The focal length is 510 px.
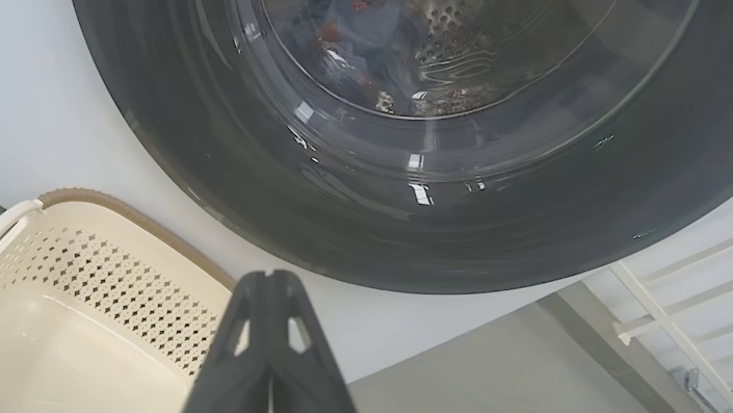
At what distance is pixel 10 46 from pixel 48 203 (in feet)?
0.429

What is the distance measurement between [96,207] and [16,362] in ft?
0.525

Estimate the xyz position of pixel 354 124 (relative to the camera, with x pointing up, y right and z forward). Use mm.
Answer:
(66, -11, 420)

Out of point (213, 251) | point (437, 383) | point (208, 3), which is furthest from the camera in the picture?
point (437, 383)

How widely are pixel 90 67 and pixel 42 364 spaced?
0.919 feet

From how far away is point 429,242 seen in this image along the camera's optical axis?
16.68 inches

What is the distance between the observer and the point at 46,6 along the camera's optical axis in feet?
1.124

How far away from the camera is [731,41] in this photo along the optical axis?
0.329 meters

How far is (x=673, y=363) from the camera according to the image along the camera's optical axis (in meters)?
1.601

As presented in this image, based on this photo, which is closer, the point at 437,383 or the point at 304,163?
the point at 304,163

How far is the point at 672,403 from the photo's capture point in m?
1.597

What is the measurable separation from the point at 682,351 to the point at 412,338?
4.262 ft

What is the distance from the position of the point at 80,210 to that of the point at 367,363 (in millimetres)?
353

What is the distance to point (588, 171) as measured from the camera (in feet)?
1.274

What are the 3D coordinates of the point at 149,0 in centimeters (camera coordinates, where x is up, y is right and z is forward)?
(13.2, -13.8, 30.6)

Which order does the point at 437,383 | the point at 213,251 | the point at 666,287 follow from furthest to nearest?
the point at 666,287 → the point at 437,383 → the point at 213,251

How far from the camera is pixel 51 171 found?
0.434 m

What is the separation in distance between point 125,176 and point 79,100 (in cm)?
7.8

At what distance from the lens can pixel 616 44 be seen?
37.2cm

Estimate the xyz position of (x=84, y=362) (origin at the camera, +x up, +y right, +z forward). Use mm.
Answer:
(-155, -274, 467)

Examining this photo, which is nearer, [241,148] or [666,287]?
[241,148]

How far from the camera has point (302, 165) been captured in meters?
0.397

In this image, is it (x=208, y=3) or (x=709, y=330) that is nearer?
(x=208, y=3)
